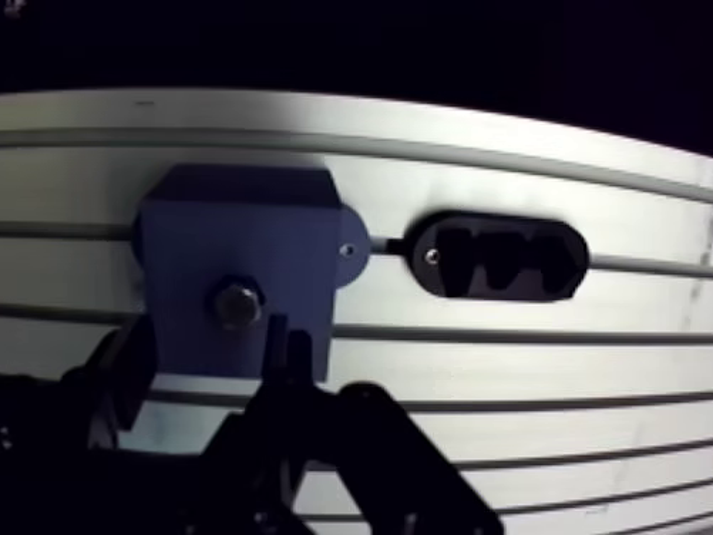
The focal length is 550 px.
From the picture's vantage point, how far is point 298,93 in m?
0.25

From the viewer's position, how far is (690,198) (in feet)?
0.96

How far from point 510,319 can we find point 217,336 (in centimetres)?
17.2

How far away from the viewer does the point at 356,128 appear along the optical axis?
256mm

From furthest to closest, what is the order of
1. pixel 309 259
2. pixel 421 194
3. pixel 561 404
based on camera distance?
1. pixel 561 404
2. pixel 421 194
3. pixel 309 259

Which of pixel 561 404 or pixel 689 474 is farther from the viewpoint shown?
pixel 689 474

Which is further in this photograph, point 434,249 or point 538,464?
point 538,464

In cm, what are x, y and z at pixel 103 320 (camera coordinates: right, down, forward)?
(-14.1, 3.0, 28.2)

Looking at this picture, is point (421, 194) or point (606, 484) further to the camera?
point (606, 484)

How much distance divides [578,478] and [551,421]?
0.240 feet

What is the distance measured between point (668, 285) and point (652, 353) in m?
0.05

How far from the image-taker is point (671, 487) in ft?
1.30

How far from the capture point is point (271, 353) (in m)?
0.15

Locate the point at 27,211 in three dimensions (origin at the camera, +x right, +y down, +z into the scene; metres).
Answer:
(-0.173, -0.031, 0.250)

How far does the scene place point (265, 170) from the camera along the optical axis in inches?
9.64

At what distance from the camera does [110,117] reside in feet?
0.78

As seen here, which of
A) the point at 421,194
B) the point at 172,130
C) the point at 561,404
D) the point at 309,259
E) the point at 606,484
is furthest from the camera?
the point at 606,484

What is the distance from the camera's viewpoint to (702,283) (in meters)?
0.31

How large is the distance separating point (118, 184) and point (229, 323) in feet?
0.35

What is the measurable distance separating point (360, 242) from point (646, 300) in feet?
0.63

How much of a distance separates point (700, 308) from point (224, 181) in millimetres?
316

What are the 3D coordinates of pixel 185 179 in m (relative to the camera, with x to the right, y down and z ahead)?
(-0.072, -0.037, 0.221)

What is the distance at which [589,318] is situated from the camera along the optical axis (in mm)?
312
